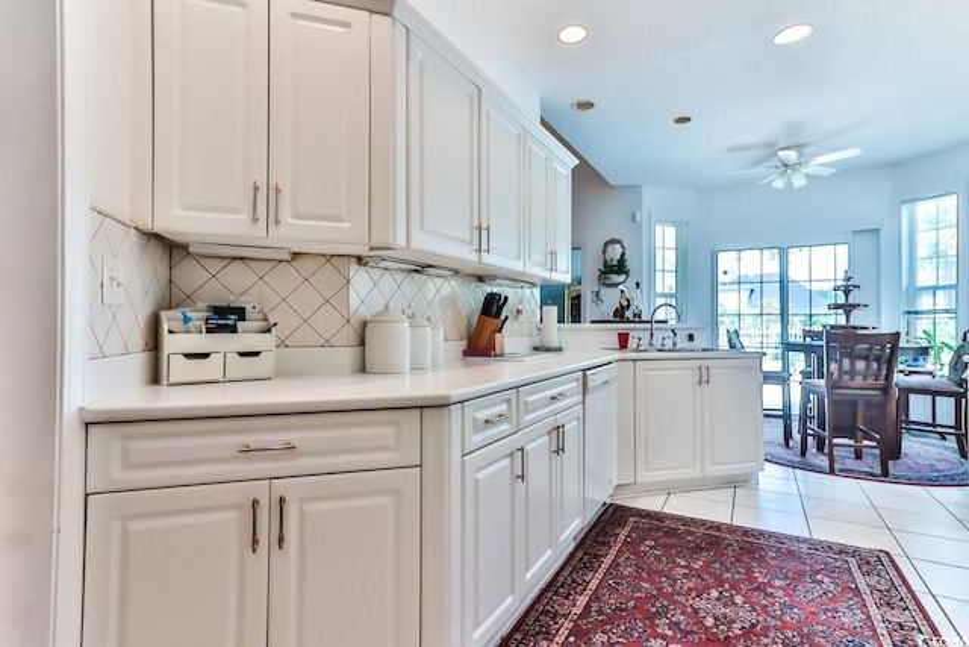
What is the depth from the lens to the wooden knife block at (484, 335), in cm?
271.9
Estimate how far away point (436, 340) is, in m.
2.30
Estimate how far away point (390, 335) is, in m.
1.93
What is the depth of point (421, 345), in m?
2.12
